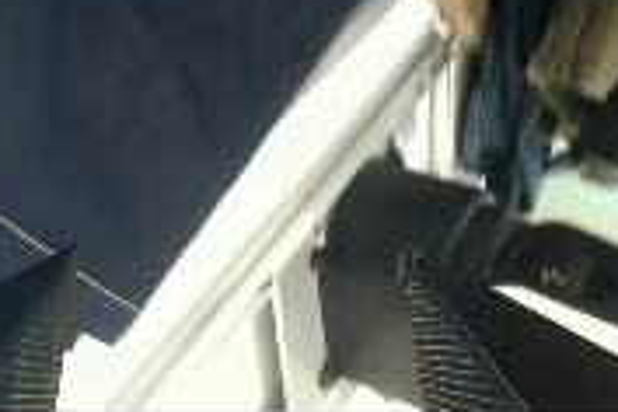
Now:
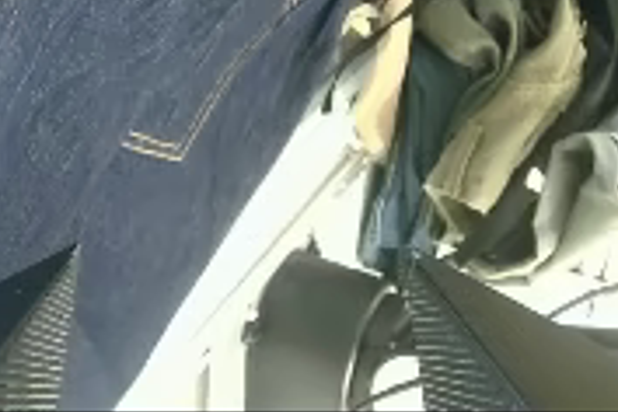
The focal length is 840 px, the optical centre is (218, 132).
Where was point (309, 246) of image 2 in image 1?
[388, 154]
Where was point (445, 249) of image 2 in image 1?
[559, 143]
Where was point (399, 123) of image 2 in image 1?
out of view
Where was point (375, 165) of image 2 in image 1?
[467, 52]
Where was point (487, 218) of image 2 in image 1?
[604, 107]
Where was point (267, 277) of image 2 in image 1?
[335, 194]
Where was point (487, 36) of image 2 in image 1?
out of view
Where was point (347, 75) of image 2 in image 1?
out of view
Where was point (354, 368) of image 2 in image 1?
hidden
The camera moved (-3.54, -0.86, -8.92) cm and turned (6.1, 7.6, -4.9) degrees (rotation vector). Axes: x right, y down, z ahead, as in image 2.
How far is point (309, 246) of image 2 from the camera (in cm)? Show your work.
Same point in image 1: (388, 154)
Lens distortion: small
Without the rotation = (388, 154) rotated by (-6.1, -7.6, 4.9) degrees = (269, 253)
Disparity in x = 269 - 309 = -40 px
Pixels from centre = 269 - 218 = 51 px
Depth = (focal length × move right - pixels from centre × move ahead) / disparity = (840 × (-3.54) - 51 × (-8.92)) / (-40) = (-2973.6 - (-454.92)) / (-40) = -2518.68 / (-40) = 63.0 cm
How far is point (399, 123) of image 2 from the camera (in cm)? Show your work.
Same point in image 1: out of view, so can't triangulate
Depth ≈ 72.5 cm
